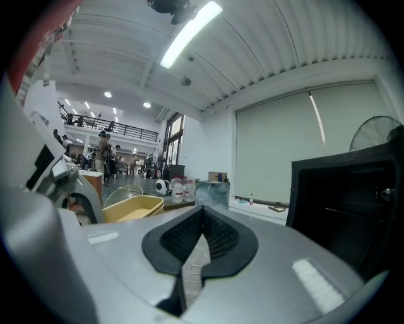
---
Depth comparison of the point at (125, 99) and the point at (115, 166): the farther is the point at (125, 99).
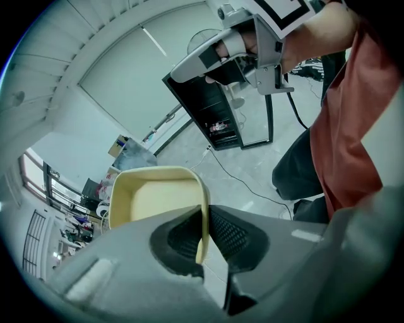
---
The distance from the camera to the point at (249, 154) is 1.1m.
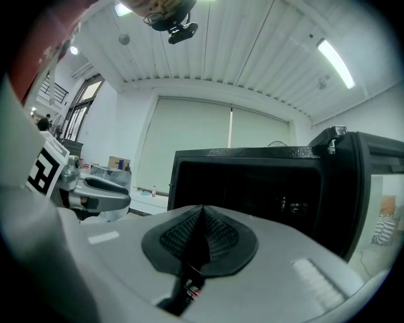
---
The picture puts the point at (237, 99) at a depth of 1.9m.
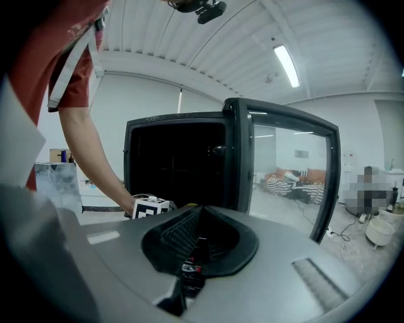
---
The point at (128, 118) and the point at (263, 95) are 3.6m apart.
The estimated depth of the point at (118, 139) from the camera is 1.3m.
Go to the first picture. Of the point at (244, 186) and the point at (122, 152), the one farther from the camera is the point at (122, 152).
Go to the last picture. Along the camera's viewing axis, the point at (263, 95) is 2.3m out.
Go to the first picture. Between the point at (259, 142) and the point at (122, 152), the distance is 6.8m.
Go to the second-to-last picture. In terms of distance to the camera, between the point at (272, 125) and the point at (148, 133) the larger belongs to the point at (272, 125).
